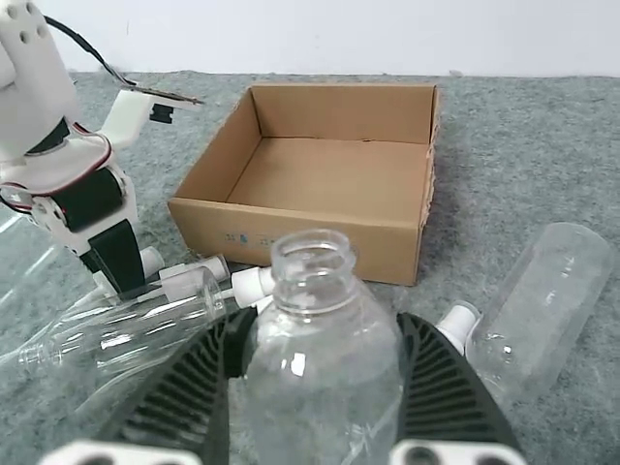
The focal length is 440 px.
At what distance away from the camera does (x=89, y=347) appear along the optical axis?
26.6 cm

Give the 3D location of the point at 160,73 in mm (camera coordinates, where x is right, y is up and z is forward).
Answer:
(-193, 193, 531)

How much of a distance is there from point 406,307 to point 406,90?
0.562 ft

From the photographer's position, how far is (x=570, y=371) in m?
0.221

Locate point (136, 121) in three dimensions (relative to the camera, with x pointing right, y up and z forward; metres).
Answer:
(-0.108, 0.065, 0.256)

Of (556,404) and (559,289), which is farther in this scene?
(559,289)

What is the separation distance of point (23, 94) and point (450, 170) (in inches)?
10.88

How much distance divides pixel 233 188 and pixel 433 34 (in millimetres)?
244

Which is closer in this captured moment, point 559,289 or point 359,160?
point 559,289

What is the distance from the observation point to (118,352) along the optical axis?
26.0 cm

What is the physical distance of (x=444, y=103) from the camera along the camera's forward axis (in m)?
0.409

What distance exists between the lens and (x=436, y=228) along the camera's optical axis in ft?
0.987

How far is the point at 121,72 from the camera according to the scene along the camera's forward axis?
0.543 metres

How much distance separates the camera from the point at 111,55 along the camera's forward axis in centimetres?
53.5

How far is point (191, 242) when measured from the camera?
0.293m

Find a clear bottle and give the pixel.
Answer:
(312, 292)

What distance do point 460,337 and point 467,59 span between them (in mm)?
305
